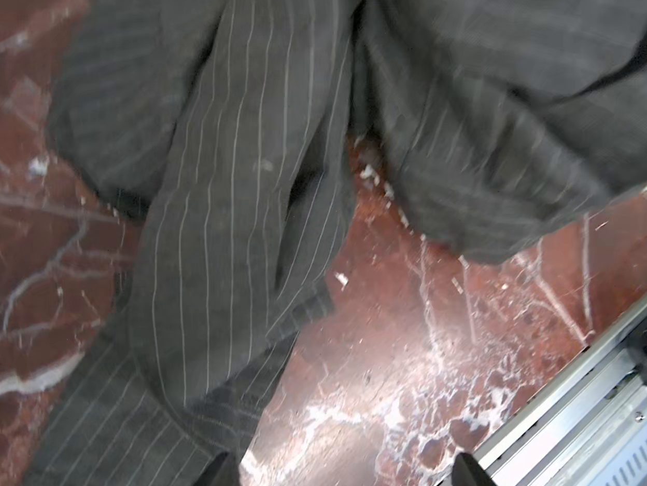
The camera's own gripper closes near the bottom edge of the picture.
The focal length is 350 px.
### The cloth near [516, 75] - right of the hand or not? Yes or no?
yes

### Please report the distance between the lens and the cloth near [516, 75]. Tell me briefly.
Maybe 17 cm.

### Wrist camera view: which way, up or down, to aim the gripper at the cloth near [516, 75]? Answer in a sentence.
Move the hand up.

